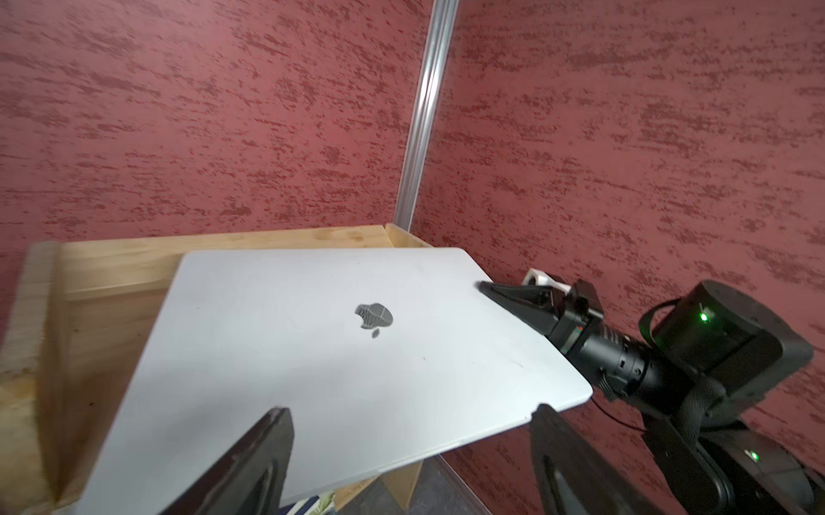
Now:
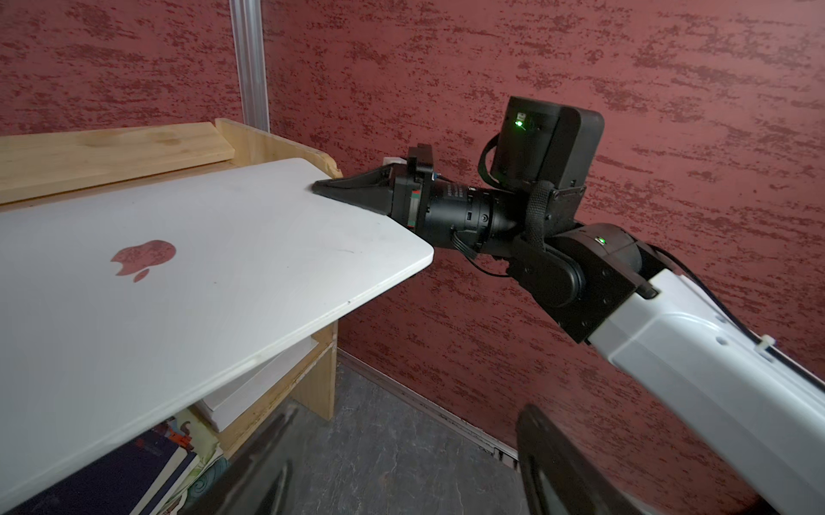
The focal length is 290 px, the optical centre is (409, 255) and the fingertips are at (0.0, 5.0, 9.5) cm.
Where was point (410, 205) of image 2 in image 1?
[569, 336]
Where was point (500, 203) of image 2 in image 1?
[657, 367]
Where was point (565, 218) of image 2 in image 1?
[724, 417]
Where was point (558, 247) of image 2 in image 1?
[709, 451]
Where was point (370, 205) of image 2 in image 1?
[532, 322]
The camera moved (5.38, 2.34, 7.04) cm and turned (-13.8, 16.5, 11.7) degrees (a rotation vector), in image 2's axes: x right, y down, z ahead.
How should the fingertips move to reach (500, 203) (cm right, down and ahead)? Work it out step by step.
Match in image 1: (657, 367)
Lens distortion: small, but non-square pixels can throw off triangulation
Depth: about 23.7 cm
Right of the camera: about 7.4 cm
Down from the camera: about -4.0 cm
Offset = (right, down, depth) - fingertips = (7.4, -4.0, 23.7) - (0.0, 5.0, 9.5) = (7.4, -9.0, 14.2) cm
Between the fingers? no
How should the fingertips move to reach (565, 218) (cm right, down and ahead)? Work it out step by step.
Match in image 1: (724, 417)
Lens distortion: small, but non-square pixels can throw off triangulation
Depth: about 22.2 cm
Right of the camera = (x - centre x) * depth / focal length = (565 - 409) * 22.2 / 290 = 11.9 cm
Down from the camera = (y - centre y) * depth / focal length = (218 - 255) * 22.2 / 290 = -2.8 cm
Offset = (right, down, depth) - fingertips = (11.9, -2.8, 22.2) - (0.0, 5.0, 9.5) = (11.9, -7.8, 12.7) cm
Between the fingers? no
